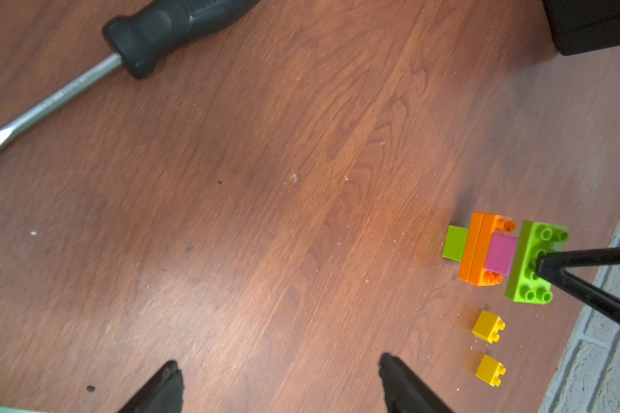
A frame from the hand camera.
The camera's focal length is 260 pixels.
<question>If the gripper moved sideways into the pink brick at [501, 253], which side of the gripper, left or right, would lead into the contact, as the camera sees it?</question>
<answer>right</answer>
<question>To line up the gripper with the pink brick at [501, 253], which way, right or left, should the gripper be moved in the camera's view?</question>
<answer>right</answer>
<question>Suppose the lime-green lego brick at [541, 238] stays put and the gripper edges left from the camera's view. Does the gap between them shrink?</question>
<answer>no</answer>
